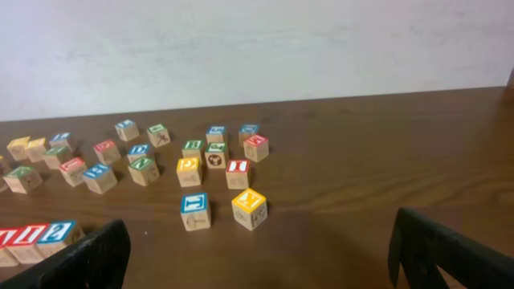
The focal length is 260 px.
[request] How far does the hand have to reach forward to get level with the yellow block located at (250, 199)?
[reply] 18.0 cm
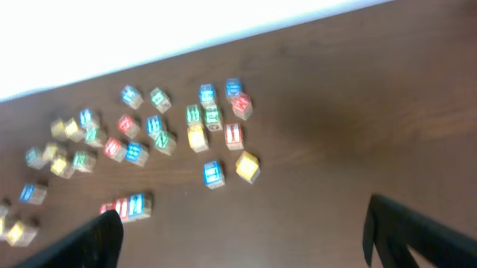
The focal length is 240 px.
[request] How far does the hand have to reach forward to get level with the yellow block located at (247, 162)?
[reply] 30.0 cm
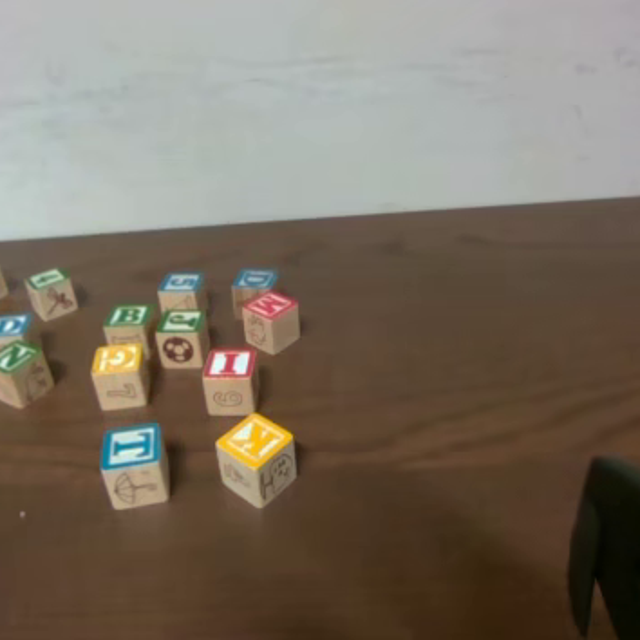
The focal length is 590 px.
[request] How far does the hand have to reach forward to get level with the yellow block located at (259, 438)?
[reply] 18.0 cm
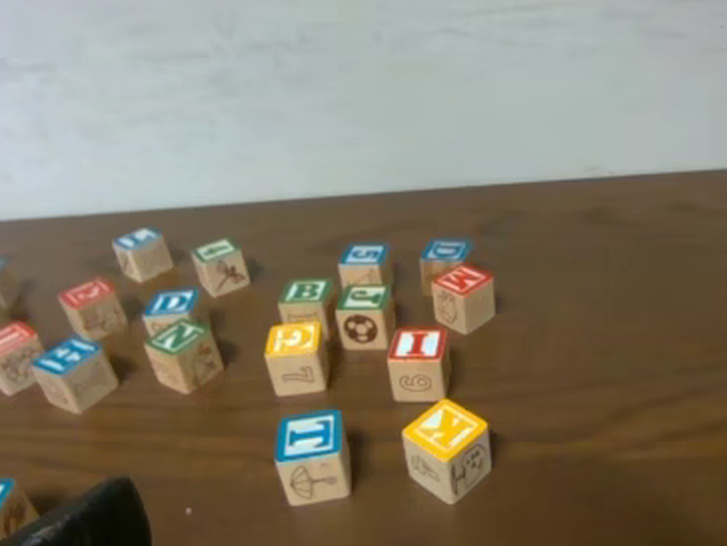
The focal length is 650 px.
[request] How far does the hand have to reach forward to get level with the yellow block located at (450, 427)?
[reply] 18.0 cm
